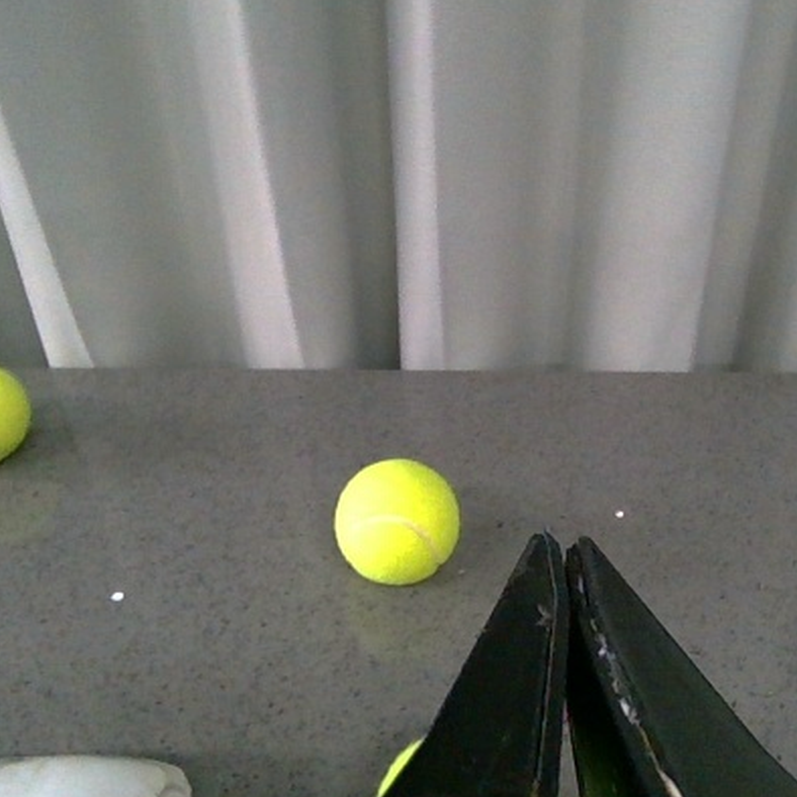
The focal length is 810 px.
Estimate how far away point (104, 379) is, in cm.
62.6
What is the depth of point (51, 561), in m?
0.461
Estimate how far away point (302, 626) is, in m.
0.423
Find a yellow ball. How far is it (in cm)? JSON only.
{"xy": [399, 510], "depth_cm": 41.6}
